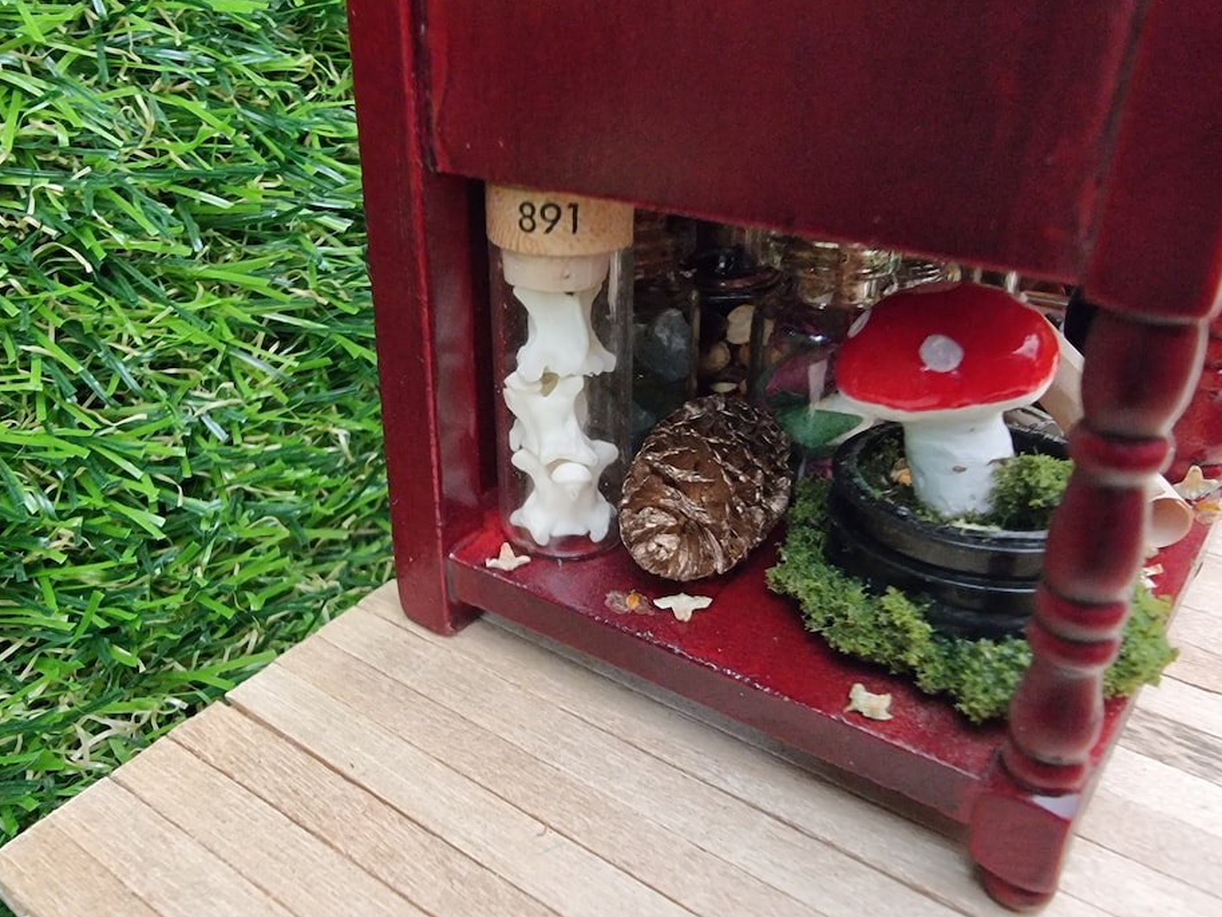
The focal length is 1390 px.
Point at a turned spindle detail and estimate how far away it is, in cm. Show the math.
Pixel: (1084, 593)
Edges: (1007, 900), (1153, 323)
Apparent size = sqrt((1153 - 1007)^2 + (900 - 323)^2) = 595 px
Real size: about 4.3 cm
Depth = focal length * real size / apparent size = 1390 * 4.3 / 595 = 10.0 cm
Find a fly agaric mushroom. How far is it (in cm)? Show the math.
Pixel: (948, 380)
Edges: (941, 287), (953, 516)
Apparent size = sqrt((953 - 941)^2 + (516 - 287)^2) = 229 px
Real size: about 2.0 cm
Depth = focal length * real size / apparent size = 1390 * 2.0 / 229 = 12.1 cm
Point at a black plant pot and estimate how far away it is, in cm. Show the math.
Pixel: (933, 549)
Edges: (833, 494), (1031, 597)
Apparent size = sqrt((1031 - 833)^2 + (597 - 494)^2) = 223 px
Real size: about 2.0 cm
Depth = focal length * real size / apparent size = 1390 * 2.0 / 223 = 12.5 cm
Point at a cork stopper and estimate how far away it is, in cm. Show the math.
Pixel: (557, 222)
Edges: (487, 216), (635, 229)
Apparent size = sqrt((635 - 487)^2 + (229 - 216)^2) = 149 px
Real size: about 1.4 cm
Depth = focal length * real size / apparent size = 1390 * 1.4 / 149 = 13.1 cm
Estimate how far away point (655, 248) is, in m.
0.156
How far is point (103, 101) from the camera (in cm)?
13.4
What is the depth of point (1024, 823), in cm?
11.2
